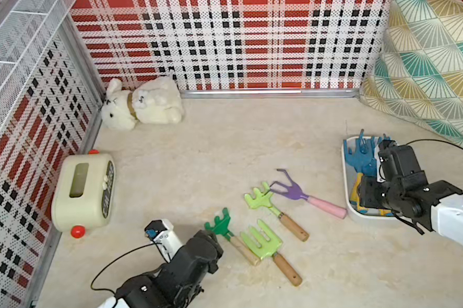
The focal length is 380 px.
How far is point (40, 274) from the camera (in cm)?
92.0
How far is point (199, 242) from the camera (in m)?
0.671
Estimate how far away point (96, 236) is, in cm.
92.8
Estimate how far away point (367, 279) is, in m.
0.868
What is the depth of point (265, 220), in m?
0.956
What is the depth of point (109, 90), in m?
1.138
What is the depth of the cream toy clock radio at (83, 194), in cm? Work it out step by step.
True size ≈ 20.7 cm
Endpoints: (83, 152), (83, 235)
Apparent size = 235 − 152 = 83 px
Depth = focal length × true size / apparent size = 380 × 20.7 / 83 = 94.8 cm
